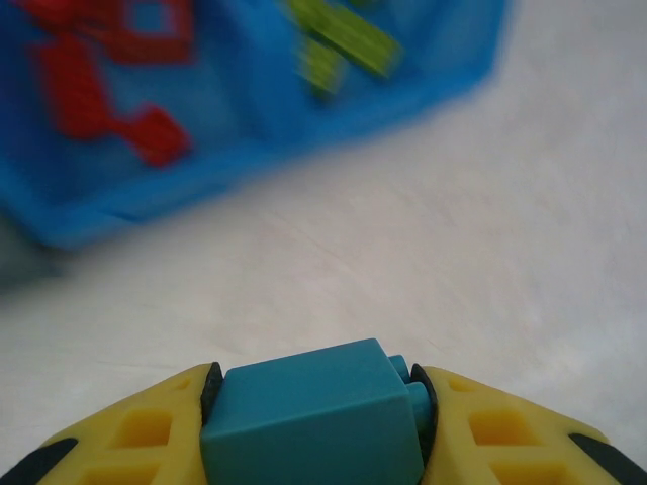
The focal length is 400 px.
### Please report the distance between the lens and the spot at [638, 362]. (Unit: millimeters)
313

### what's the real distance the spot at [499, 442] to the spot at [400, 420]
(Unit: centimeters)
1.6

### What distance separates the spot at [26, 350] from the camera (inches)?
10.1

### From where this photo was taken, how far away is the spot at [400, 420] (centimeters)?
6.8

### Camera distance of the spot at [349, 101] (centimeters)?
31.3

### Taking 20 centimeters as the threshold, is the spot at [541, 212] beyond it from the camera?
Yes.

